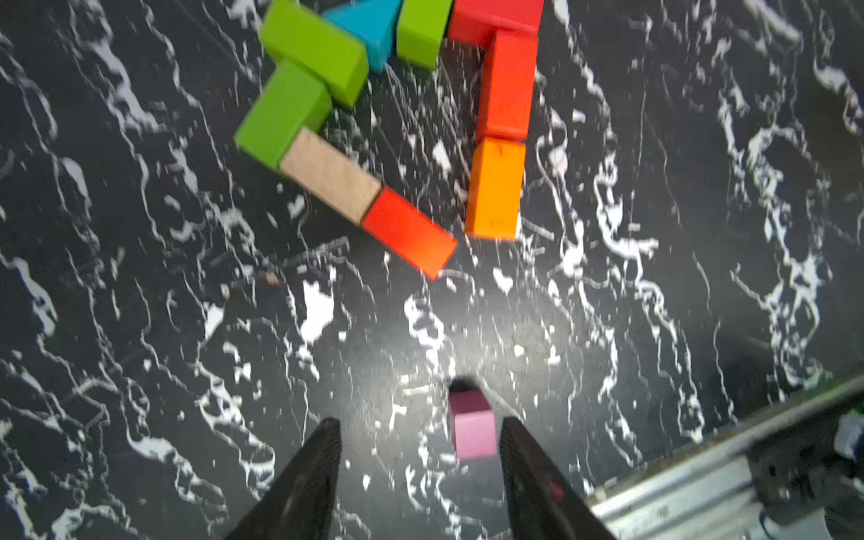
<question>Sideways distance, fingertips to the green brick located at x=298, y=36? A rough figure will do.</question>
<answer>Close to 0.08 meters to the left.</answer>
<question>Which way is the beige brick located at x=319, y=167 from the gripper, left or right?</question>
<answer>left</answer>
<question>Gripper needs to face the orange brick located at x=499, y=156. What's the shift across and up/down? A rough figure will do.</question>
<answer>0.05 meters to the right and 0.06 meters up.</answer>
<question>In gripper-forward terms, how far away is the orange brick located at x=499, y=156 from the tips? A rough figure will do.</question>
<answer>Approx. 0.15 meters.</answer>
<question>How far across, left or right, is the purple cube located at x=472, y=417 from the jaws? A rough figure will do.</question>
<answer>Around 0.03 meters to the right.</answer>
<question>How far is the beige brick located at x=319, y=167 in front of your fingers, counting only the gripper's forward direction? A rough figure will do.</question>
<answer>That'd be 0.13 meters.</answer>
